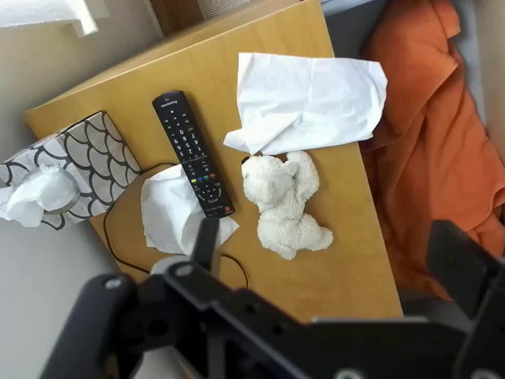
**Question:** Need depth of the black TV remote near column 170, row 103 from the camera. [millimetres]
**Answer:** about 549 mm

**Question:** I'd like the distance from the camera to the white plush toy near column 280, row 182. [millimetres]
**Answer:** about 542 mm

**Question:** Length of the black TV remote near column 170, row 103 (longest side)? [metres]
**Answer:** about 0.215 m

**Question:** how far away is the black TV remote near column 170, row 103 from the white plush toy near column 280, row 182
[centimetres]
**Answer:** about 19.2 cm

